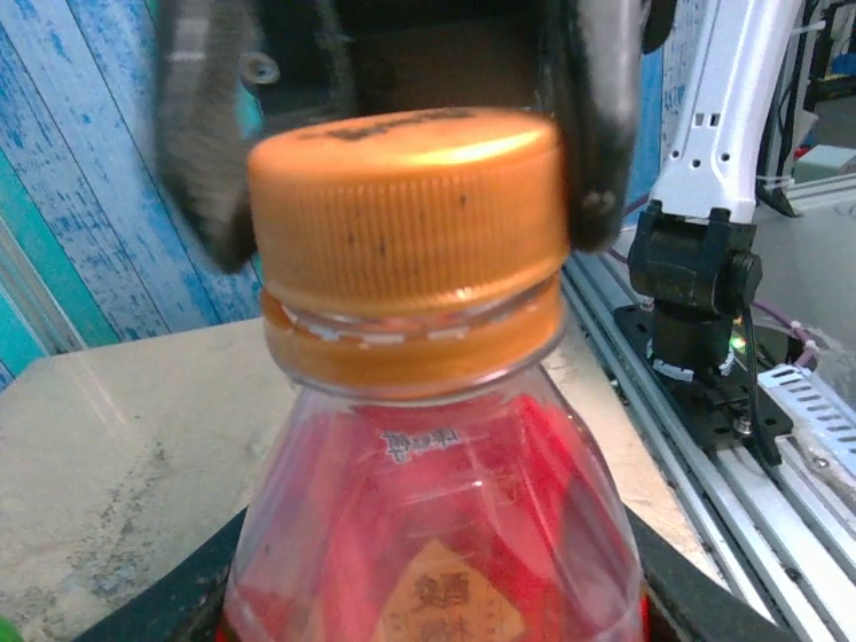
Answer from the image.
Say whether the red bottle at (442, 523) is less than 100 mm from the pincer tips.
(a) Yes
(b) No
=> a
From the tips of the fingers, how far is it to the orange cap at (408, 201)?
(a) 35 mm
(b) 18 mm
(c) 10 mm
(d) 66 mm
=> d
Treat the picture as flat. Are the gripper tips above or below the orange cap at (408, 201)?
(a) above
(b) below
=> b
